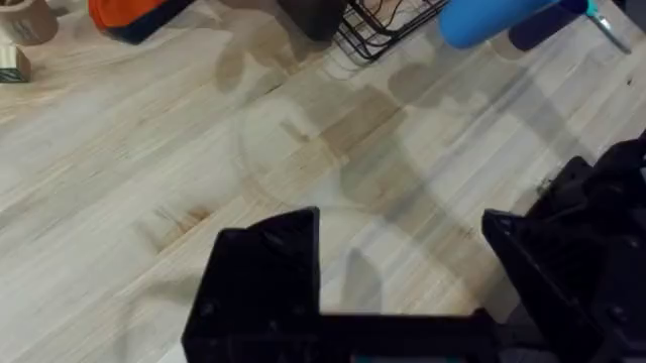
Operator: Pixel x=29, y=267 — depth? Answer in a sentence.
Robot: Along the camera's viewing axis, pixel x=29, y=267 is 38.6 centimeters out.
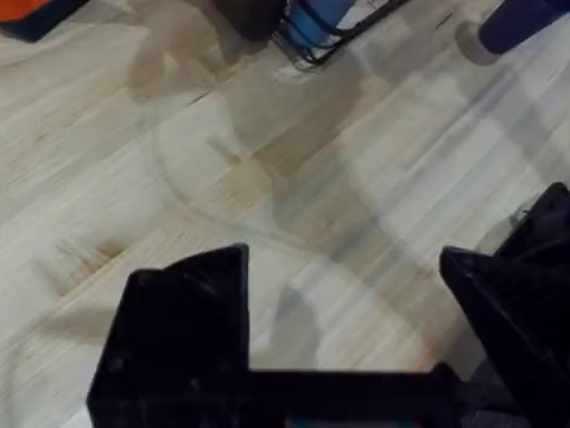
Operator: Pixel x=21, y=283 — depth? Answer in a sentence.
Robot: Along the camera's viewing axis, pixel x=21, y=283 is 38.6 centimeters out.
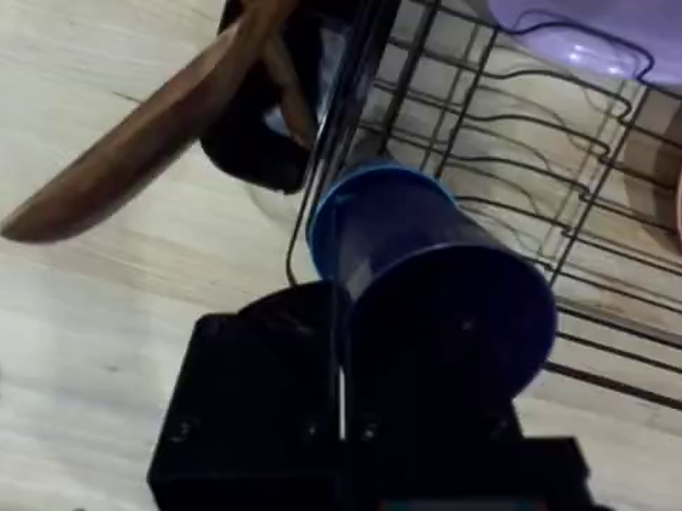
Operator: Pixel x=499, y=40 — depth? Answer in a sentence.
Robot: Along the camera's viewing axis, pixel x=499, y=40 is 33.5 centimeters out.
